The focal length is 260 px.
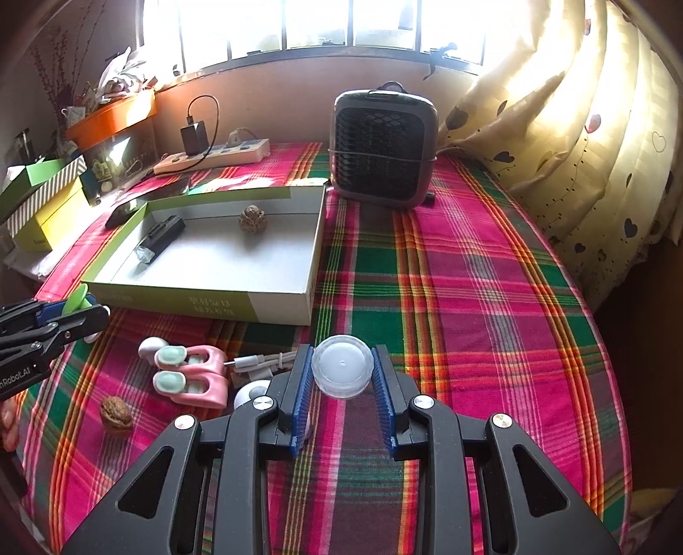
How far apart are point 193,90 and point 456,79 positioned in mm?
603

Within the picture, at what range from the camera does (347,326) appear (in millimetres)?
184

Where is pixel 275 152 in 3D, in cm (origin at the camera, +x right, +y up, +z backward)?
(-12.5, 26.3, -45.7)

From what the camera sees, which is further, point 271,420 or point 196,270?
point 196,270

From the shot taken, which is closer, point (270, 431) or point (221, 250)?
point (270, 431)

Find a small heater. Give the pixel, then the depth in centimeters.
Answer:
(382, 147), 24.1 centimeters

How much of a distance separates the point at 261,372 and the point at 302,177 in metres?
0.300

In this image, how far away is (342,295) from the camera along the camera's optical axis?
0.204 m

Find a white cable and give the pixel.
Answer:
(261,363)

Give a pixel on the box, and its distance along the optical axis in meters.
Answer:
[205,299], 0.166 meters

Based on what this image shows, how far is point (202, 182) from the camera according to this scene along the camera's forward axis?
14.61 inches

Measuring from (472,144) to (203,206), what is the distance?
1.534 feet

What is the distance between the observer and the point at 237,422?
0.068m

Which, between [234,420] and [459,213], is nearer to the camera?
[234,420]

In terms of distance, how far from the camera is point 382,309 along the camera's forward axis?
19.5 cm

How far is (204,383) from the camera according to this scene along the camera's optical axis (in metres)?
0.136

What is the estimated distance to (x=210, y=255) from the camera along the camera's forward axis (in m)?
0.237

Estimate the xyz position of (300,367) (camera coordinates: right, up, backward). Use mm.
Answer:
(-15, -32, -99)

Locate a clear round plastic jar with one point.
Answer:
(342,370)

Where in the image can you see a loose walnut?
[116,415]

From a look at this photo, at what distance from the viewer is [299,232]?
0.844ft

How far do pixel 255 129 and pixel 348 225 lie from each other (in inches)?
17.18
